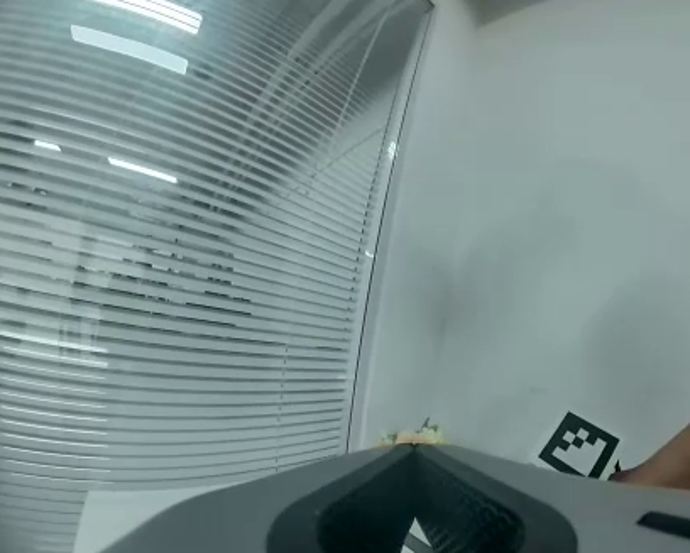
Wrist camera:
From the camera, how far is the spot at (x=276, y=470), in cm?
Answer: 44.2
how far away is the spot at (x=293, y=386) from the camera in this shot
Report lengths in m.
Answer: 0.494
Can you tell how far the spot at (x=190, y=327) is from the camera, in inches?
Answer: 16.3
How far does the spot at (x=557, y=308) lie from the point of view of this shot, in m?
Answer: 0.473
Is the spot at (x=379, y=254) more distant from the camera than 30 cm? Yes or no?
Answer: yes
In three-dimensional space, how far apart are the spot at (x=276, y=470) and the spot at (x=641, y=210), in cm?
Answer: 101.2
